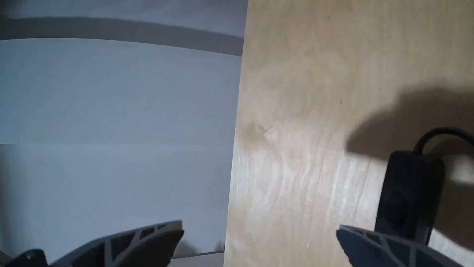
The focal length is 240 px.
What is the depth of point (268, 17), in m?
0.276
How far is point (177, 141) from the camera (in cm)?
129.0
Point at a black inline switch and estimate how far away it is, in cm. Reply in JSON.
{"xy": [414, 176], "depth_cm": 10.6}
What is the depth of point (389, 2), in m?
0.133
